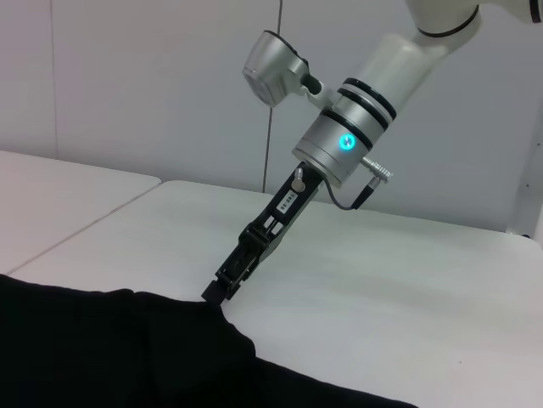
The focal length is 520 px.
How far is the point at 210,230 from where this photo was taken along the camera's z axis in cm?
67.0

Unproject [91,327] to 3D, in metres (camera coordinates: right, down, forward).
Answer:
(-0.142, 0.098, 0.423)

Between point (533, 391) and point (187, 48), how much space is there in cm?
65.3

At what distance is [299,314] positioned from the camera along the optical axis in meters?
0.495

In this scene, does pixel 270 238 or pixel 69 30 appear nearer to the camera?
pixel 270 238

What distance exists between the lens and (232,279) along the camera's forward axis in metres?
0.464

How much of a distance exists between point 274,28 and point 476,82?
0.995ft

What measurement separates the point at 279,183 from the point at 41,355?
0.522 meters

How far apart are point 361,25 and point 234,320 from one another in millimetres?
488

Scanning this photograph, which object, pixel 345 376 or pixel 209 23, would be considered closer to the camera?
pixel 345 376

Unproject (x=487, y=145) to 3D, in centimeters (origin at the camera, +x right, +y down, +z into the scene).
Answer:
(32.5, -9.0, 76.7)

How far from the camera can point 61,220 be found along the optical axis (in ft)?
2.133

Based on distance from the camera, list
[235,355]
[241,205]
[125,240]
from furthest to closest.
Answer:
[241,205]
[125,240]
[235,355]

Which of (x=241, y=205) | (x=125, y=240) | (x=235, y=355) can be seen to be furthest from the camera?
(x=241, y=205)

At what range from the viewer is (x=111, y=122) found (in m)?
0.874

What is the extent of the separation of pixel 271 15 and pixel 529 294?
0.514 meters

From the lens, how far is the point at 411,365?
1.429ft

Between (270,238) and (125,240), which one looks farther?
(125,240)

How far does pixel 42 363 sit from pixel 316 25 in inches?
23.24

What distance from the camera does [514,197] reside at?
0.780 m

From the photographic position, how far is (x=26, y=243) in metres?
0.580

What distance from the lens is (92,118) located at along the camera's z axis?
878 millimetres

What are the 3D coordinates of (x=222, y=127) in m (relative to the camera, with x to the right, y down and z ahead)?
(-0.071, -0.130, 0.841)
